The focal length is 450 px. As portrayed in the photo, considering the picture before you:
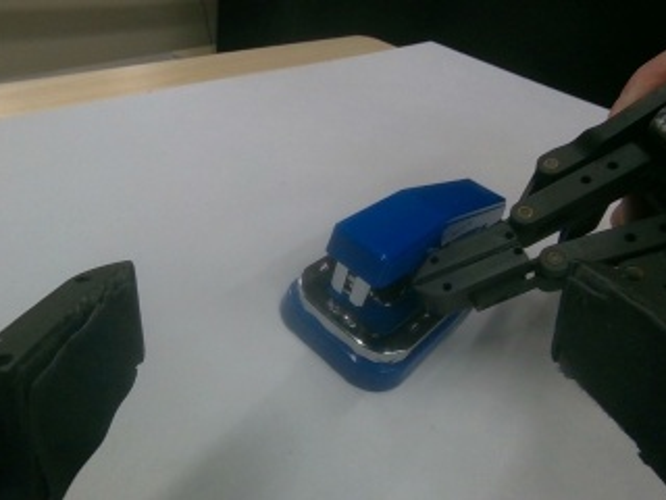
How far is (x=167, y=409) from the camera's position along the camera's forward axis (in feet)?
0.479

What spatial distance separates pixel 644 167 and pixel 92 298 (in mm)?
173

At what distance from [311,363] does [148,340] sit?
0.202 ft

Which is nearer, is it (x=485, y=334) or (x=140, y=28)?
(x=485, y=334)

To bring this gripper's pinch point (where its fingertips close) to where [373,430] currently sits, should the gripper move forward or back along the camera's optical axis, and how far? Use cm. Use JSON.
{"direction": "forward", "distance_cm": 4.3}

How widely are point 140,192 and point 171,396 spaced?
12.2 cm

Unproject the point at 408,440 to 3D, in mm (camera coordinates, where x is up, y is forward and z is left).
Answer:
(-66, 157, -26)

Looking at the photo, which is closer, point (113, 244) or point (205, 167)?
point (113, 244)

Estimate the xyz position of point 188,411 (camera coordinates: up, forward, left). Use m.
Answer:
(-0.054, 0.147, 0.048)

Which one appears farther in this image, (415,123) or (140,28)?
(140,28)

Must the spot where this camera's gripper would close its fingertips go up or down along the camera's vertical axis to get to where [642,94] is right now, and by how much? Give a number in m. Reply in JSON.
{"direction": "up", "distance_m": 0.063}

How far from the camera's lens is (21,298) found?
16.5 cm

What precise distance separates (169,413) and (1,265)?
0.100 meters

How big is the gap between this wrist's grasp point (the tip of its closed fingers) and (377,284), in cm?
3.8

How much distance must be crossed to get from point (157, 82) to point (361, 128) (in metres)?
0.186

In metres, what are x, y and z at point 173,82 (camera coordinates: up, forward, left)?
(0.148, 0.389, 0.141)

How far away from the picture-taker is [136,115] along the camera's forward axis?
0.953ft

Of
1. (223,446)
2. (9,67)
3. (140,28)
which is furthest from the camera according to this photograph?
(140,28)

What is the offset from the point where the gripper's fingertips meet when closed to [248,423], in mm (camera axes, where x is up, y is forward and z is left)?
(-50, 35, 29)

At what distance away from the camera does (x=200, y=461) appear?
13.6cm

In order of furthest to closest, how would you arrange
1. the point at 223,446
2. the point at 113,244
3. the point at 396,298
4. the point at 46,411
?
the point at 113,244 > the point at 396,298 > the point at 223,446 > the point at 46,411

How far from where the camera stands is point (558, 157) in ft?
0.558

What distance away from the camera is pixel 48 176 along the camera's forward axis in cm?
22.5

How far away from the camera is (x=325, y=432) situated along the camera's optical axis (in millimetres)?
153

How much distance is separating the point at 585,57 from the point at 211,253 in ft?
2.340

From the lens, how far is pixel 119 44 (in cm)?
134.3

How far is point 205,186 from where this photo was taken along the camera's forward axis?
0.246 meters
